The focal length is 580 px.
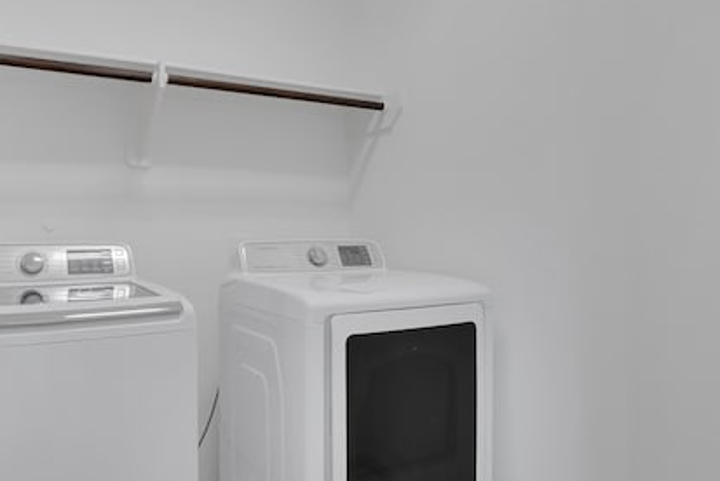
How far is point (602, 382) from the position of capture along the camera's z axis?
1781 mm

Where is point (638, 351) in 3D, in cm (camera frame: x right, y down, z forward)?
(77, 31, 169)

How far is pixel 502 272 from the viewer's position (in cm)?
207

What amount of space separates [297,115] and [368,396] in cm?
145

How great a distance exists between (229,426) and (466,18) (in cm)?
176

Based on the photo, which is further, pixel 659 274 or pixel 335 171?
pixel 335 171

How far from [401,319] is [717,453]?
85 cm

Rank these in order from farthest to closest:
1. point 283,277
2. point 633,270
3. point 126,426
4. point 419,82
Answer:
1. point 419,82
2. point 283,277
3. point 633,270
4. point 126,426

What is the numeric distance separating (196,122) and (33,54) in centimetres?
72

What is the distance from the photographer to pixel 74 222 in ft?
7.01

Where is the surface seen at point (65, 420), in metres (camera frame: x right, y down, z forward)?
(-0.72, 0.44, 1.35)

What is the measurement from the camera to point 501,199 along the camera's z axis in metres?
2.08

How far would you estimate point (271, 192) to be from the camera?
103 inches

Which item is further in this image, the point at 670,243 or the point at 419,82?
the point at 419,82

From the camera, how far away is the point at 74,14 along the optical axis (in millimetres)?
2145

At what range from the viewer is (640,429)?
1.69 meters

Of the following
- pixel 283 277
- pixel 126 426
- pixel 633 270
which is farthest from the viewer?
pixel 283 277

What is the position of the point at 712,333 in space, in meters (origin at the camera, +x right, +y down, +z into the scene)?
(0.88, 0.23, 1.54)

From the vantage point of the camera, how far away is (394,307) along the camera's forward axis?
1.73m

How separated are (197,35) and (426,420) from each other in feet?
5.93

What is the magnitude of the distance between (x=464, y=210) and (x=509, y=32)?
64cm

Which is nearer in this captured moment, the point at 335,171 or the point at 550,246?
the point at 550,246

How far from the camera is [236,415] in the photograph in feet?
6.63
